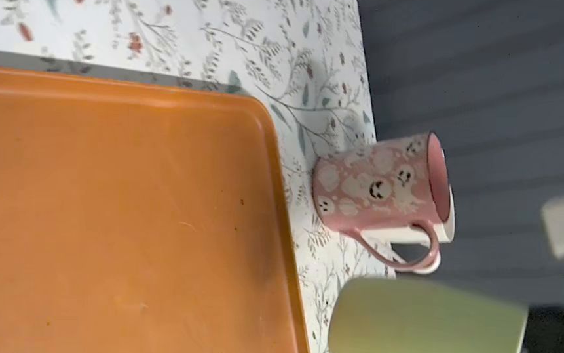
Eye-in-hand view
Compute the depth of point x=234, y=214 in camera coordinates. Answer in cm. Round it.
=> 36
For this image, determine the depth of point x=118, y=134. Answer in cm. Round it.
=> 26
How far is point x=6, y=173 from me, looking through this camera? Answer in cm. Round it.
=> 19
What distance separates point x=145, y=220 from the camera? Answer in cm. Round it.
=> 27
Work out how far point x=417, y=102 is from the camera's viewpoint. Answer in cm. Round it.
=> 75
